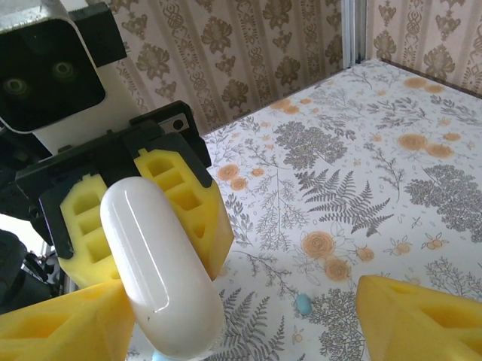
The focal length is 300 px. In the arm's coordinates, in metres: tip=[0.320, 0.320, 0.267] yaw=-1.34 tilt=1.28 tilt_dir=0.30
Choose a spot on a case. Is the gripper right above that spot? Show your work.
Case: at (158, 271)
Going straight down, the gripper lands: below the picture
Error right in the picture ≈ -0.019 m
Error up in the picture ≈ -0.003 m
Picture right, in the arm's axes = (cos(yaw), sin(yaw)) = (cos(-1.34), sin(-1.34)) = (0.229, -0.973)
Picture up, in the arm's axes = (-sin(yaw), cos(yaw)) = (0.973, 0.229)
Move = error right · picture right + error up · picture up = -0.019 · (0.229, -0.973) + (-0.003) · (0.973, 0.229) = (-0.007, 0.018) m
Target = tip + move = (0.320, 0.320) + (-0.007, 0.018) = (0.313, 0.338) m
Distance to move = √((-0.007)² + 0.018²) = 0.019 m
Lined up (within 0.02 m)? 0.019 < 0.02, so yes
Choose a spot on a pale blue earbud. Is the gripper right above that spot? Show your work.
Pale blue earbud: at (303, 303)
Going straight down, the gripper lands: below the picture
Error right in the picture ≈ 0.009 m
Error up in the picture ≈ 0.102 m
Picture right, in the arm's axes = (cos(yaw), sin(yaw)) = (cos(-1.34), sin(-1.34)) = (0.229, -0.973)
Picture up, in the arm's axes = (-sin(yaw), cos(yaw)) = (0.973, 0.229)
Move = error right · picture right + error up · picture up = 0.009 · (0.229, -0.973) + 0.102 · (0.973, 0.229) = (0.101, 0.015) m
Target = tip + move = (0.320, 0.320) + (0.101, 0.015) = (0.421, 0.335) m
Distance to move = √(0.101² + 0.015²) = 0.102 m
Lined up (within 0.02 m)? 0.102 ≥ 0.02, so no
